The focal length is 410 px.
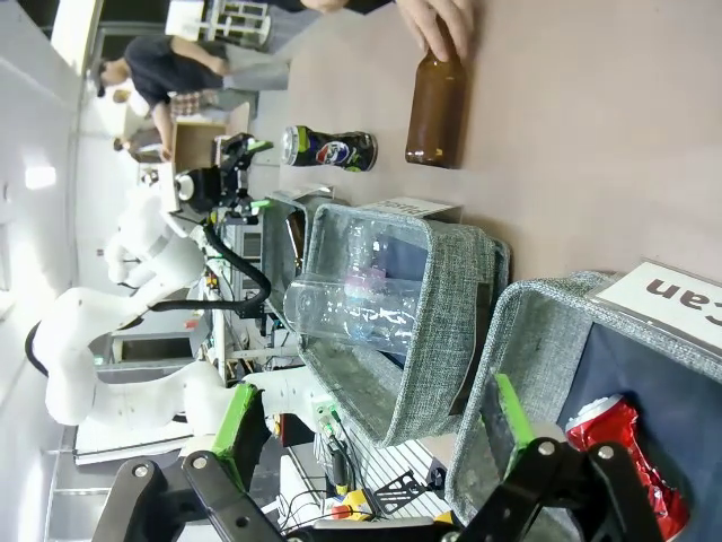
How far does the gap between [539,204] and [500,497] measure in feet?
1.025

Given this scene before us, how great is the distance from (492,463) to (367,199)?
412mm

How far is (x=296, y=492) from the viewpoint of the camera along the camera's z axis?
1126 mm

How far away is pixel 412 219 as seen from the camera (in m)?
0.357

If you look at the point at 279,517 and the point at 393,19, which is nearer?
the point at 393,19

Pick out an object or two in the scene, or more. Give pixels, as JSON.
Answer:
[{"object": "red can", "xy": [630, 445]}]

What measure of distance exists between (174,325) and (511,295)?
6.047 m

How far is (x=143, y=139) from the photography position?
4.290 meters

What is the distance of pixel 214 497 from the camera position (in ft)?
0.268

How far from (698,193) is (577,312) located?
0.441ft

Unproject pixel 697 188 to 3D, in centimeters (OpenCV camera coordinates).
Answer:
(22.9, -6.2, 20.8)

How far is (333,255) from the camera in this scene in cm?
59.6

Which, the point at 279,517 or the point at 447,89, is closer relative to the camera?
the point at 447,89

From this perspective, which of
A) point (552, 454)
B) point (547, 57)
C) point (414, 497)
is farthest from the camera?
point (414, 497)

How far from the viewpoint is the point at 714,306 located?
179 mm

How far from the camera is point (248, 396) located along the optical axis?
0.411 ft

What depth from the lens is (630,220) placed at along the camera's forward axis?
261mm

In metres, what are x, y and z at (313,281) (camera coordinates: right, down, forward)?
(-0.070, 0.003, 0.583)
